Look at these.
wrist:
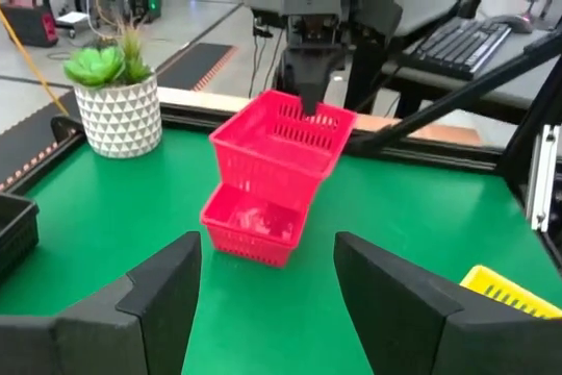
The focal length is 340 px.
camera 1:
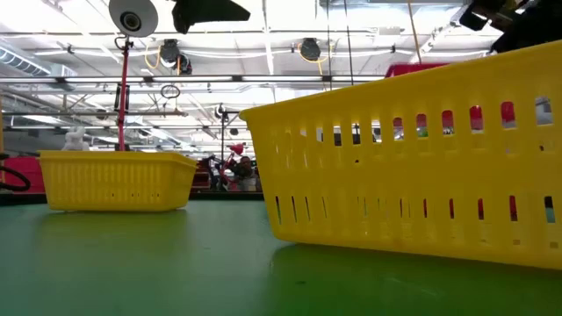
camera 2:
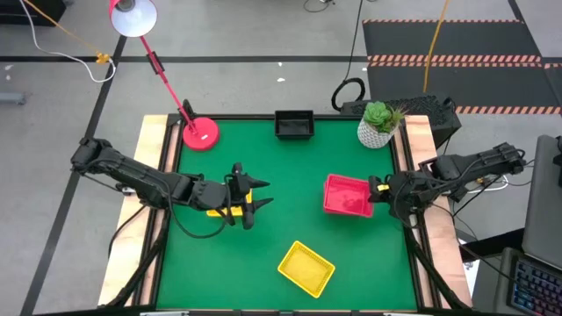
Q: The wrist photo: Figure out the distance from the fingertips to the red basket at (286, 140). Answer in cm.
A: about 32.5 centimeters
